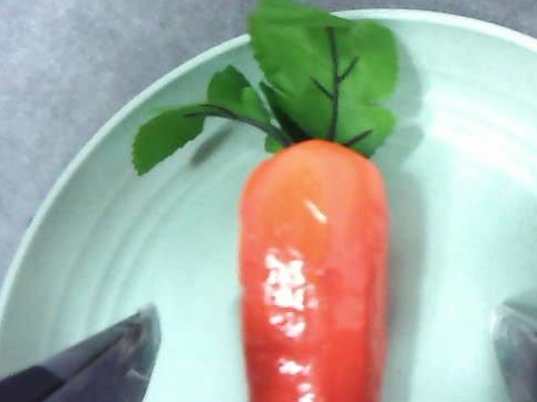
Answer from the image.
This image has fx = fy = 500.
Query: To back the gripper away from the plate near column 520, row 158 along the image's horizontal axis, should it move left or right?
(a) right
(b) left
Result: (b)
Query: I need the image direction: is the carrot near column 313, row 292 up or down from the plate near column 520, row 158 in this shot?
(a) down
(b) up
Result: (a)
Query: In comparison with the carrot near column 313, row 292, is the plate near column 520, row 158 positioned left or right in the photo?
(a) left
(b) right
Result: (b)
